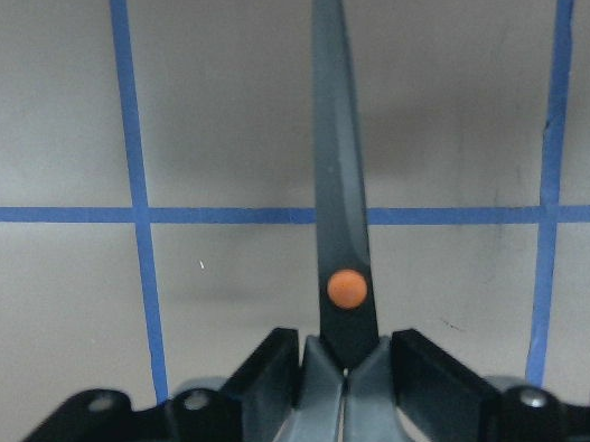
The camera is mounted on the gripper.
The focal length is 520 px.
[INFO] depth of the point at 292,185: 11.6 inches.
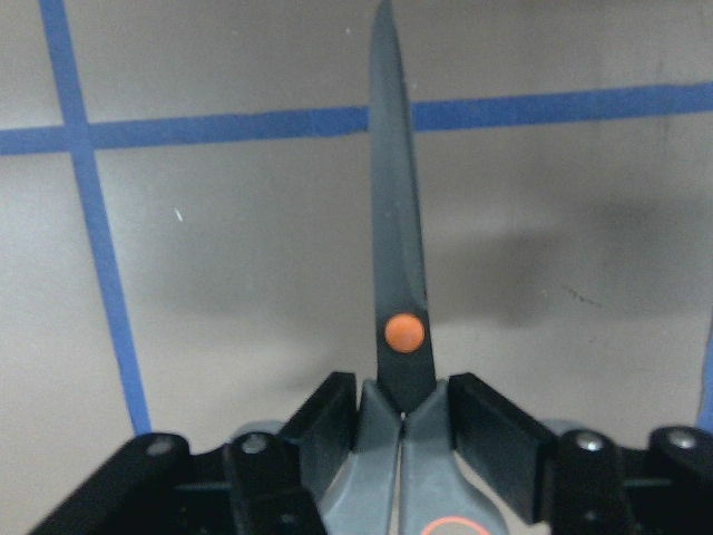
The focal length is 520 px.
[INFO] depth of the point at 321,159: 7.6 inches.
